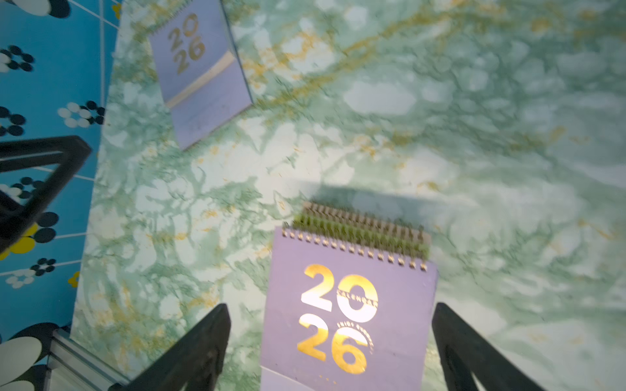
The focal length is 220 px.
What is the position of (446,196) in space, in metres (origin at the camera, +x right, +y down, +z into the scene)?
(0.128, 0.005, 0.232)

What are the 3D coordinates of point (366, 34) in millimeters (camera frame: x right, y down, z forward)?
(52, -184, 273)

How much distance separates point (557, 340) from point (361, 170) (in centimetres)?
23.2

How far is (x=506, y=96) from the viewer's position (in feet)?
0.727

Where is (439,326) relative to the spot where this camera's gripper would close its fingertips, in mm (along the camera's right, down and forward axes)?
(44, -2, -10)

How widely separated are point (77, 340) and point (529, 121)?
2.603ft

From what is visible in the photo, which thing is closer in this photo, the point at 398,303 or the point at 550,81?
the point at 398,303

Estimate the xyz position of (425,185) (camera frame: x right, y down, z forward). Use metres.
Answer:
(0.110, -0.007, 0.239)

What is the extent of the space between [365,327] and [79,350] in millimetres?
588

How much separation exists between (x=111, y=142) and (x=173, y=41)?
228mm

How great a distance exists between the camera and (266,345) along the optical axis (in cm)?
21.7

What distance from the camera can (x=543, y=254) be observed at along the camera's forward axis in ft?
0.667

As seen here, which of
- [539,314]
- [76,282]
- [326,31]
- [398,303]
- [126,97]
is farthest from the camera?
[76,282]

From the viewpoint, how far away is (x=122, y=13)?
17.69 inches

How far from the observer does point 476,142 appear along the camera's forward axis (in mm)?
227

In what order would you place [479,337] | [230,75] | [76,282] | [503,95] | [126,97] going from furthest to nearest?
[76,282]
[126,97]
[230,75]
[503,95]
[479,337]

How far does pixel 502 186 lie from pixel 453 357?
0.656 ft

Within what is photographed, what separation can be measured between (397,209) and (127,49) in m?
0.590

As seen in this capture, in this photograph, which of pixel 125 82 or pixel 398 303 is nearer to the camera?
pixel 398 303

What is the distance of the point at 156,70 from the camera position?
40.1 cm

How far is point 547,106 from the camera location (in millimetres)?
211

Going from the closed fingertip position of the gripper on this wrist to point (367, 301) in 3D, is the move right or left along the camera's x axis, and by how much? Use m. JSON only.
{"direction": "right", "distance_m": 0.036}

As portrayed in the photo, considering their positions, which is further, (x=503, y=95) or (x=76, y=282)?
(x=76, y=282)

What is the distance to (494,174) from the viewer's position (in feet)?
0.722

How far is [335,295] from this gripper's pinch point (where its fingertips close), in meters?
0.108

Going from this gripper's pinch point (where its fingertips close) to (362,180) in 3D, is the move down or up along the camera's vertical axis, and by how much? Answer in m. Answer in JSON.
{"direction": "up", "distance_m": 0.064}

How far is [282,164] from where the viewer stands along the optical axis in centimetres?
29.8
